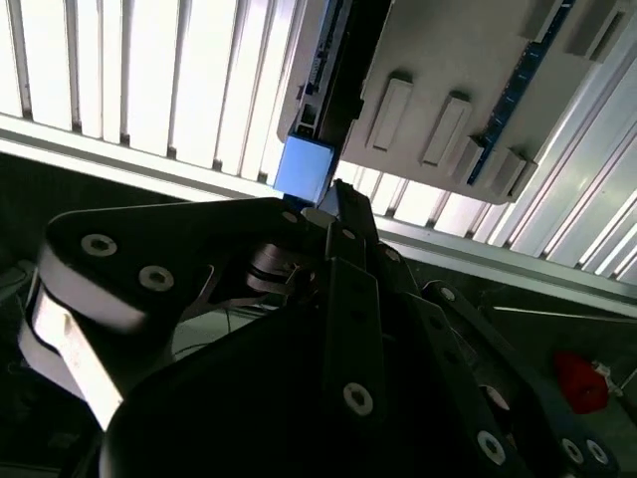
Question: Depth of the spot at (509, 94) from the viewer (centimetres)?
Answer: 28 centimetres

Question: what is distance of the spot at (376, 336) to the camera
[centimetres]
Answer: 8 centimetres

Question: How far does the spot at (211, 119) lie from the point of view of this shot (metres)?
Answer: 0.32 metres

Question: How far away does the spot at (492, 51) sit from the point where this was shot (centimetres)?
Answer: 28 centimetres

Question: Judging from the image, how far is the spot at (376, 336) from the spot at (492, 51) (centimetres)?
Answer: 27 centimetres

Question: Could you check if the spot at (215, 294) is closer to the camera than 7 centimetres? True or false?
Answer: false

